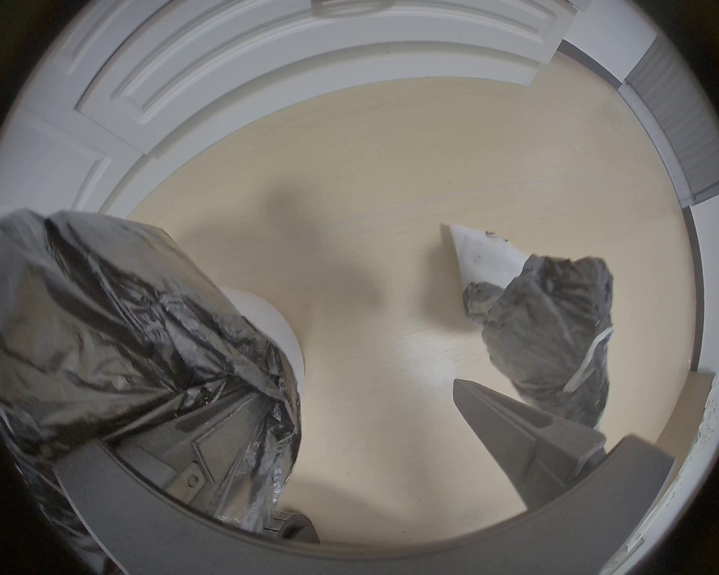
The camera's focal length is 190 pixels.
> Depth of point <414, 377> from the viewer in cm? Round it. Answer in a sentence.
The camera depth at point <414, 377> is 21 centimeters.
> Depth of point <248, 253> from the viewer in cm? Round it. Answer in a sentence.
The camera depth at point <248, 253> is 24 centimeters.
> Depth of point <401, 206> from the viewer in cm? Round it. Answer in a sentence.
The camera depth at point <401, 206> is 22 centimeters.
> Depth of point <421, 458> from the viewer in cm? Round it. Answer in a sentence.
The camera depth at point <421, 458> is 19 centimeters.
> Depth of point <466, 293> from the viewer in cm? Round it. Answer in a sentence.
The camera depth at point <466, 293> is 19 centimeters.
